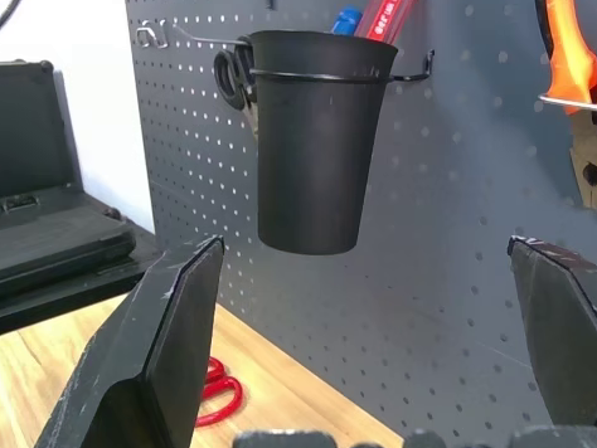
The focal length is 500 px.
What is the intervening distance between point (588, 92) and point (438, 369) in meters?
0.23

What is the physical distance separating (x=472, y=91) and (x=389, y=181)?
3.67 inches

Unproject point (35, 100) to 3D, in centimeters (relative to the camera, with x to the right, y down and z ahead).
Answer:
(-71.9, -34.0, 140.4)

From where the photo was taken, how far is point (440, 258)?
0.34 m

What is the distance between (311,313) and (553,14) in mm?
336

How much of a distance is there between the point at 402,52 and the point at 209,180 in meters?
0.31

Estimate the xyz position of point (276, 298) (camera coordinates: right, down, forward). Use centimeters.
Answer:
(-2.2, 7.8, 52.1)

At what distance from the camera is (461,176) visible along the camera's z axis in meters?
0.31

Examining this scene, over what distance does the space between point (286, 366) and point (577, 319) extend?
0.45 metres

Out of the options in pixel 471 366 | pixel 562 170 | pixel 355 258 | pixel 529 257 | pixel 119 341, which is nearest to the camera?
pixel 119 341

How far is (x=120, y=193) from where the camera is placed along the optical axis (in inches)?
47.59

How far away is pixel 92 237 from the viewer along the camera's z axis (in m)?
0.98

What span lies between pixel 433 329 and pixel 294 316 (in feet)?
0.58

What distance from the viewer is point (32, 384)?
493mm

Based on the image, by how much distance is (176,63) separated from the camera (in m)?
0.57

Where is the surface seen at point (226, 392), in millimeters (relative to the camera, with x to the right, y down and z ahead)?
(-69, 161, 481)

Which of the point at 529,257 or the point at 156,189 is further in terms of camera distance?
the point at 156,189

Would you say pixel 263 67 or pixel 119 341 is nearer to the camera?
pixel 119 341

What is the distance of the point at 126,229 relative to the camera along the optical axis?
100.7 cm

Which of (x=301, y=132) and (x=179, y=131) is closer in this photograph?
(x=301, y=132)

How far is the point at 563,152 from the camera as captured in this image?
0.846 feet

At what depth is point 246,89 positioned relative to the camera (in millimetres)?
411

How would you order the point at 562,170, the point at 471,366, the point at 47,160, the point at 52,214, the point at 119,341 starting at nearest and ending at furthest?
the point at 119,341 → the point at 562,170 → the point at 471,366 → the point at 52,214 → the point at 47,160
